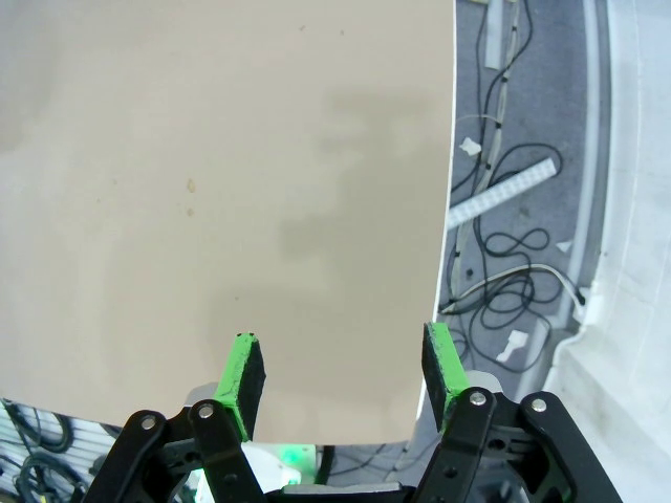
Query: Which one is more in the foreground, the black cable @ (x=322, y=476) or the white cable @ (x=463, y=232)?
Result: the black cable
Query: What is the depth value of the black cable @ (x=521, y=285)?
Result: 134.4 centimetres
